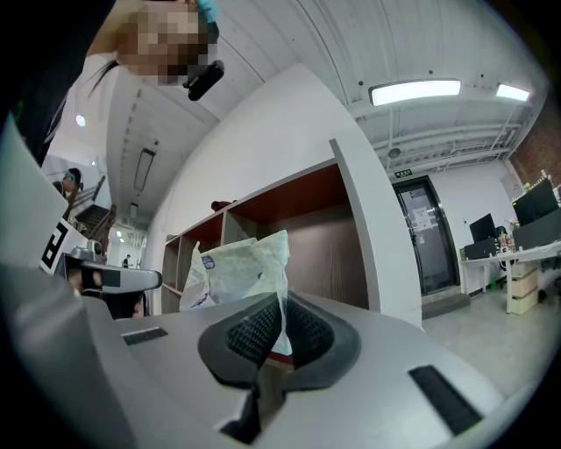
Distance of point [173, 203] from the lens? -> 1.388 m.
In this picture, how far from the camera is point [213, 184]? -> 0.759 m.
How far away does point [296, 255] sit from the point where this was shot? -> 0.315 m.
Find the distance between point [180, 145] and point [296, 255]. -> 2.587 m.
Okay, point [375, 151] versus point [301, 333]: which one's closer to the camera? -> Point [301, 333].
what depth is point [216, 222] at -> 0.356 m.
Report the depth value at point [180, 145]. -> 1.663 m.
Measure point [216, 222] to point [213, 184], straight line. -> 0.532 m.
